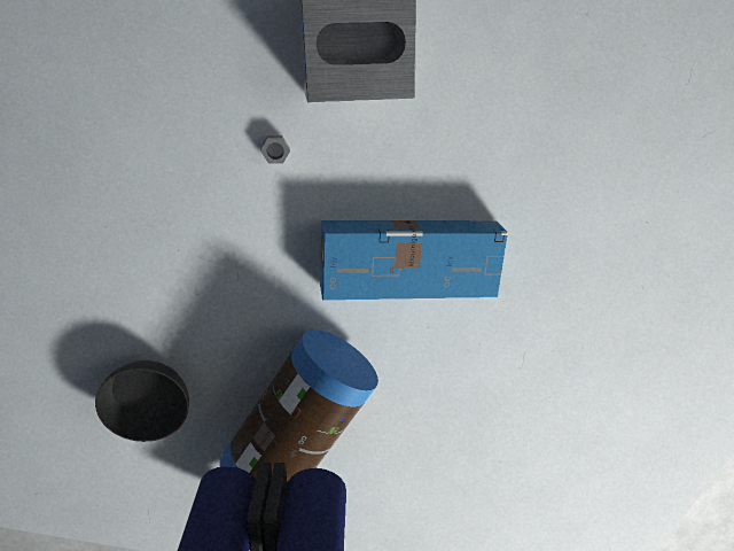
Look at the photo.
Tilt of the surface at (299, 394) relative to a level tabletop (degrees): 39
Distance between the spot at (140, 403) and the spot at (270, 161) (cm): 21
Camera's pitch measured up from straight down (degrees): 26
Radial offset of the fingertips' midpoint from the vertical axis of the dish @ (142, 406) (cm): 19
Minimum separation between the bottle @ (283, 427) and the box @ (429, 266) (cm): 3
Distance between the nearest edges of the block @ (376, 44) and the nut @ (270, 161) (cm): 3
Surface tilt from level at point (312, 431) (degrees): 1
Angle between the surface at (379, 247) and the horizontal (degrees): 0
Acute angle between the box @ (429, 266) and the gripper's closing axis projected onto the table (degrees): 2
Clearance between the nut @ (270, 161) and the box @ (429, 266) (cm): 5
